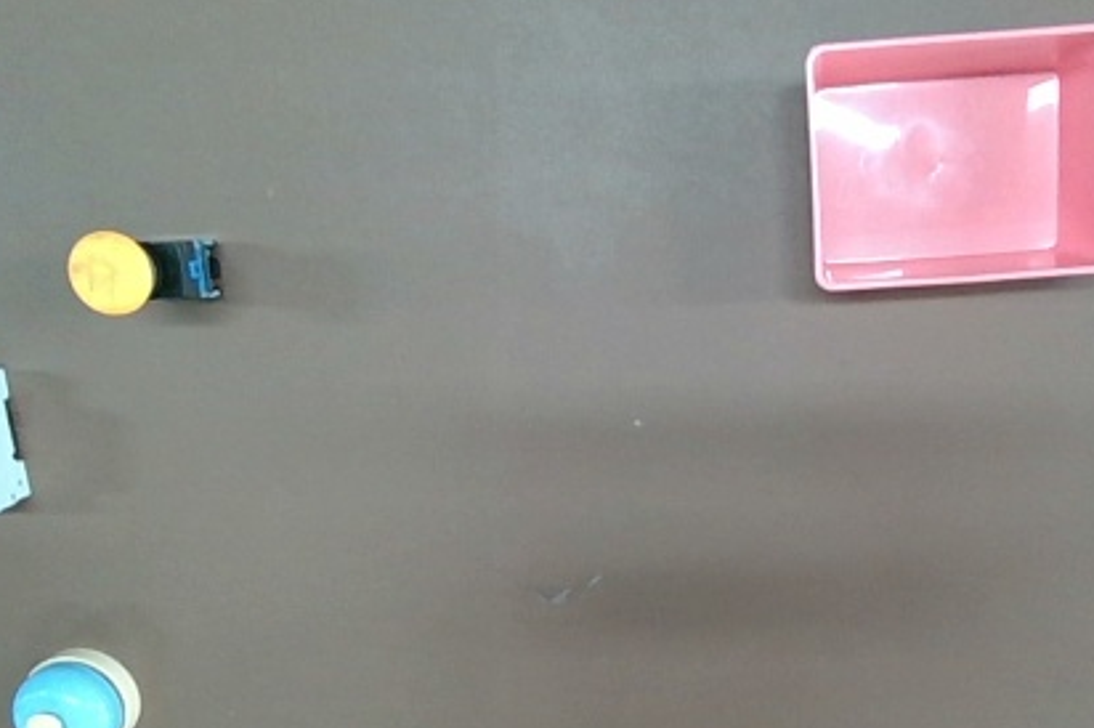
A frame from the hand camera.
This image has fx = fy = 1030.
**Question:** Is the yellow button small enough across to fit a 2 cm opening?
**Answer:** No

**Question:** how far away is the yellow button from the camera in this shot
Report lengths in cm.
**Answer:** ~47.8 cm

